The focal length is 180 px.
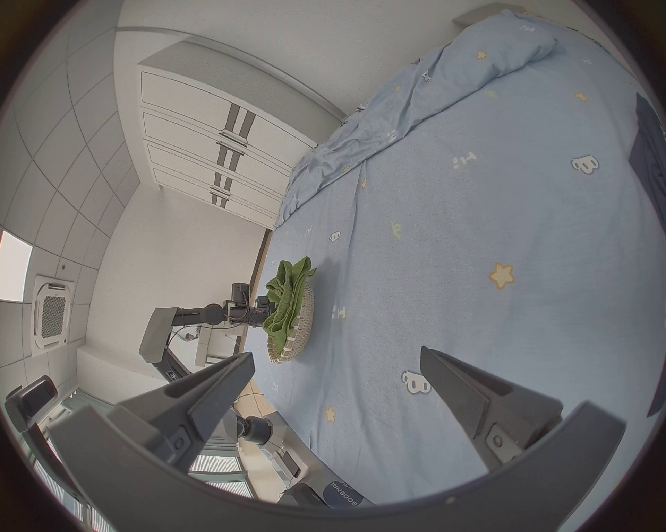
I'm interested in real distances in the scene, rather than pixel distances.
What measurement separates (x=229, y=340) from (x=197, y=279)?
1.193 meters

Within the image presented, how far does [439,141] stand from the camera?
1.083ft

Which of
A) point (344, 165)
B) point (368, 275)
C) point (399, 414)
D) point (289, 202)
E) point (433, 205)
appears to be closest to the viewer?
point (399, 414)

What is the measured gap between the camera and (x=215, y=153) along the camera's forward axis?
1.214 meters

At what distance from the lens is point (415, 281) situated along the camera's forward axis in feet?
0.977

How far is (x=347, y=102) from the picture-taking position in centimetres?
115.1

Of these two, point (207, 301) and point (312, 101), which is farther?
point (207, 301)

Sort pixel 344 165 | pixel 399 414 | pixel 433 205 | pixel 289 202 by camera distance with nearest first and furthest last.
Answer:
pixel 399 414, pixel 433 205, pixel 344 165, pixel 289 202

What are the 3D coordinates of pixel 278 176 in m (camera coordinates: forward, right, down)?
(1.451, -0.479, -0.800)

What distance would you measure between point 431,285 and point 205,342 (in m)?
3.381

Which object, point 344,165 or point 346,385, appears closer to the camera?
point 346,385

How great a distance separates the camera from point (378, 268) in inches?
14.86

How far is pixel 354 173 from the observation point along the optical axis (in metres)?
0.601

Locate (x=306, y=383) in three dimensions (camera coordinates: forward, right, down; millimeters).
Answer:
(437, -72, 321)

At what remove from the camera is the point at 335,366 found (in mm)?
377

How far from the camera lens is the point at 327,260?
55.2cm

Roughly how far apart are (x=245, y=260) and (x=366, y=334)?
10.252ft

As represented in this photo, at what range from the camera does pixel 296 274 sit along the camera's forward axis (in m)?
0.443

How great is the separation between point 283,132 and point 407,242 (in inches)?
47.65

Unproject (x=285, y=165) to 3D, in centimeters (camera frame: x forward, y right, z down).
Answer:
(131.9, -37.9, -82.6)

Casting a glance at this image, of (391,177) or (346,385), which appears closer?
(346,385)

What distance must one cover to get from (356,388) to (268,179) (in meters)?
1.700

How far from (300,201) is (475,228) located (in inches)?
33.53
